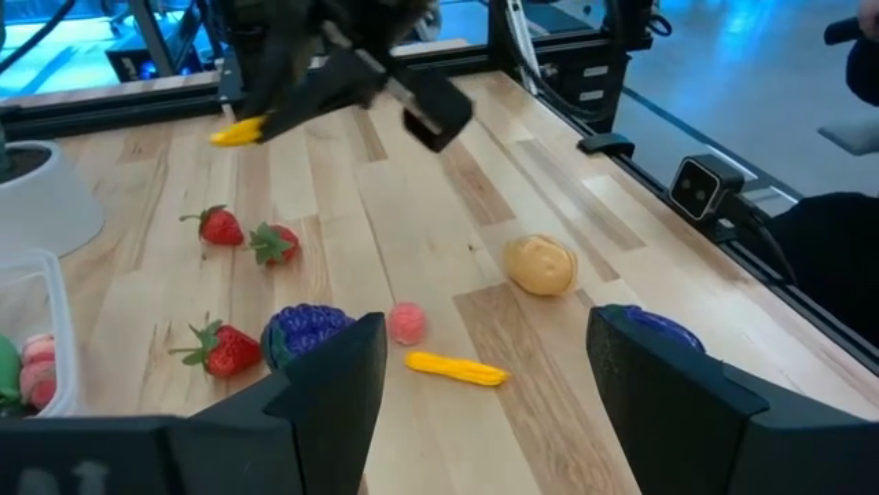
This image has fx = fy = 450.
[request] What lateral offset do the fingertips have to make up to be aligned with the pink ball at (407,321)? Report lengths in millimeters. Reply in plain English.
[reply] The left/right displacement of the pink ball at (407,321) relative to the tool tip is 36 millimeters to the left.
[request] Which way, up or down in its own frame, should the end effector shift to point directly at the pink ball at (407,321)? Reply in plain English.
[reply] In gripper coordinates, pointing straight at the pink ball at (407,321) requires the gripper to move down.
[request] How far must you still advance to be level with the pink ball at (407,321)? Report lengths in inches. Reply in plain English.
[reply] In the gripper's forward direction, the gap from the tips to the pink ball at (407,321) measures 6.8 inches.
